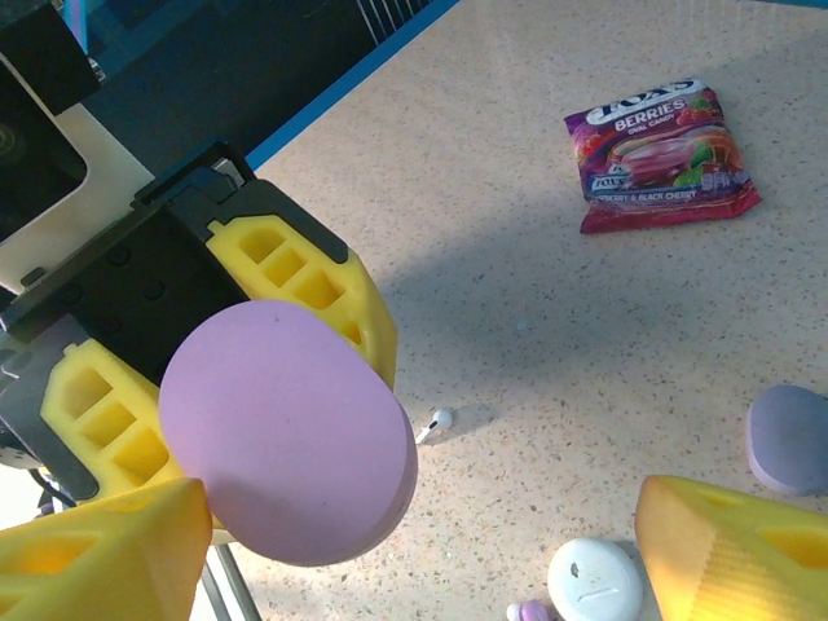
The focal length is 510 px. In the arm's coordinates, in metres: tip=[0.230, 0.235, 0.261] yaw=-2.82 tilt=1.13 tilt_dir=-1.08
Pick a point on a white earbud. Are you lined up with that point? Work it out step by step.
White earbud: pixel (441, 421)
Going straight down, the gripper lands at: (423, 503)
Gap right in the image ≈ -0.069 m (measured in the arm's xy plane; from this camera angle, the point appears right of the landing spot)
Gap up in the image ≈ 0.131 m
Image right, in the arm's axes = (cos(yaw), sin(yaw)) = (cos(-2.82), sin(-2.82)) = (-0.949, -0.316)
Image up, in the arm's axes = (-sin(yaw), cos(yaw)) = (0.316, -0.949)
Move = gap right × image right + gap up × image up = -0.069 × (-0.949, -0.316) + 0.131 × (0.316, -0.949) = (0.107, -0.103) m
New position = tip + move = (0.230, 0.235) + (0.107, -0.103) = (0.337, 0.132) m
Length of the move = √(0.107² + (-0.103)²) = 0.149 m
Lined up (within 0.02 m)? 0.149 ≥ 0.02, so no
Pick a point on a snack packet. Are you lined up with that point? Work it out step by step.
Snack packet: pixel (660, 158)
Going straight down, the gripper lands at: (423, 503)
Gap right in the image ≈ 0.126 m
Gap up in the image ≈ 0.304 m
Image right, in the arm's axes = (cos(yaw), sin(yaw)) = (cos(-2.82), sin(-2.82)) = (-0.949, -0.316)
Image up, in the arm's axes = (-sin(yaw), cos(yaw)) = (0.316, -0.949)
Move = gap right × image right + gap up × image up = 0.126 × (-0.949, -0.316) + 0.304 × (0.316, -0.949) = (-0.024, -0.328) m
New position = tip + move = (0.230, 0.235) + (-0.024, -0.328) = (0.206, -0.093) m
Length of the move = √((-0.024)² + (-0.328)²) = 0.329 m
Lined up (within 0.02 m)? 0.329 ≥ 0.02, so no
